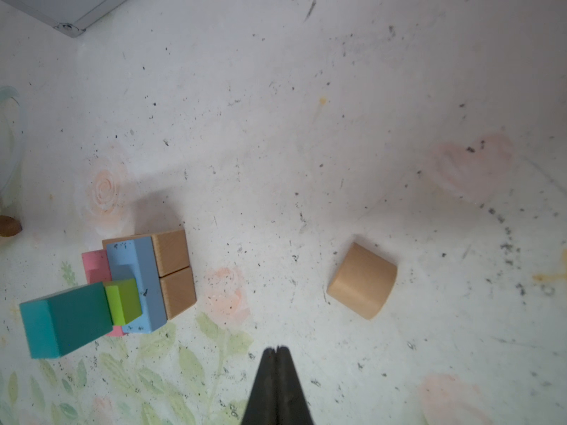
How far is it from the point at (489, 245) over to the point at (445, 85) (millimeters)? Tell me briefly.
The distance from the point at (489, 245) to the point at (445, 85) is 81 millimeters.
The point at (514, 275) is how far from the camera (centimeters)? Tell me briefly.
Along the camera's viewing axis, the point at (514, 275) is 12.4 centimeters out.
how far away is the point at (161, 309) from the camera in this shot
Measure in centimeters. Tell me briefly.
The point at (161, 309) is at a depth of 16.2 centimeters.
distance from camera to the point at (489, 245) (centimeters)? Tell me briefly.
The depth of the point at (489, 245) is 12.7 centimeters.
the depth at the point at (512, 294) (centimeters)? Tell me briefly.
Measured from the camera, the point at (512, 294) is 12.5 centimeters away.
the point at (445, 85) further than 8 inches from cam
No
